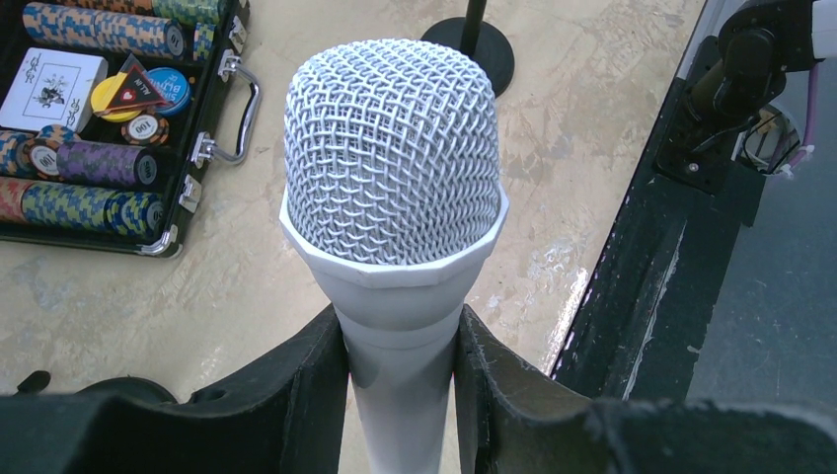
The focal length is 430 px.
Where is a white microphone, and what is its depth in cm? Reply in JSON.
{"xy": [393, 212], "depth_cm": 7.4}
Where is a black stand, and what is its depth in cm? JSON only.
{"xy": [484, 44], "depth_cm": 46.7}
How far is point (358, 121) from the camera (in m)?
0.070
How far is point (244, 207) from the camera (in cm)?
40.6
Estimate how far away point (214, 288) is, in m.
0.381
